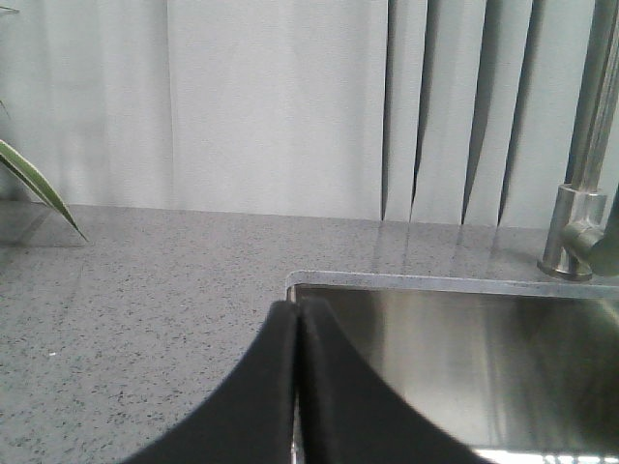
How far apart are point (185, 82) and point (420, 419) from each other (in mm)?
587

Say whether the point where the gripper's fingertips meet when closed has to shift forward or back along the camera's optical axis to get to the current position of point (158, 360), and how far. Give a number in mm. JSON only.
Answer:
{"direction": "forward", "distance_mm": 207}

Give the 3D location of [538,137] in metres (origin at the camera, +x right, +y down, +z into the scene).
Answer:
(0.304, -0.097, 0.610)

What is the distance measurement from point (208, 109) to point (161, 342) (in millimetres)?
348

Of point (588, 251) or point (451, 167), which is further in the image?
point (451, 167)

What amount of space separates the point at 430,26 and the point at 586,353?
0.403 meters

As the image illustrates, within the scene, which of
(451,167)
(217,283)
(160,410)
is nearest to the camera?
(160,410)

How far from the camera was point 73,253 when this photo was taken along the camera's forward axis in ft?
1.622

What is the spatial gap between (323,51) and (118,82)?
10.18 inches

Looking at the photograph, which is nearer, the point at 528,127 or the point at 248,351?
the point at 248,351

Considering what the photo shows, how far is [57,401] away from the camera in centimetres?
28.5

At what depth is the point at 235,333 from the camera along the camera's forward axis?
36.3 cm

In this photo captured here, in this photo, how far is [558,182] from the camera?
0.628m

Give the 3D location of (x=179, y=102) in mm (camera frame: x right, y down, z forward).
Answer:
(-151, -141, 607)

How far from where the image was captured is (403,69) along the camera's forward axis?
59.6cm

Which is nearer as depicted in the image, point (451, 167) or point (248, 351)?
point (248, 351)

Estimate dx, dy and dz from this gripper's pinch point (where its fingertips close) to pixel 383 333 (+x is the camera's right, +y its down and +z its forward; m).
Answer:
(0.085, 0.089, 0.358)

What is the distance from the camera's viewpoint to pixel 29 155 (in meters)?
0.629

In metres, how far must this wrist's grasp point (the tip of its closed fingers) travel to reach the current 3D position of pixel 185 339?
0.255

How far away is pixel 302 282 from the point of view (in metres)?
0.460

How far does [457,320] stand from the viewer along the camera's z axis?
0.484 metres

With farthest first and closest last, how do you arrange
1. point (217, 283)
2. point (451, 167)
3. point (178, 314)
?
point (451, 167) > point (217, 283) > point (178, 314)

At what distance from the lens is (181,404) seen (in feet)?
0.944

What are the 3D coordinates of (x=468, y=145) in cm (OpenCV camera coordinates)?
(22.0, -8.8, 61.7)

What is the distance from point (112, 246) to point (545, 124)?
538mm

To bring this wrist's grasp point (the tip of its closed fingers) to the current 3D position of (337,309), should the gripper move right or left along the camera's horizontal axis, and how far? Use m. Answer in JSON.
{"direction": "right", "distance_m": 0.038}

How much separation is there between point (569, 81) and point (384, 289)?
0.362 meters
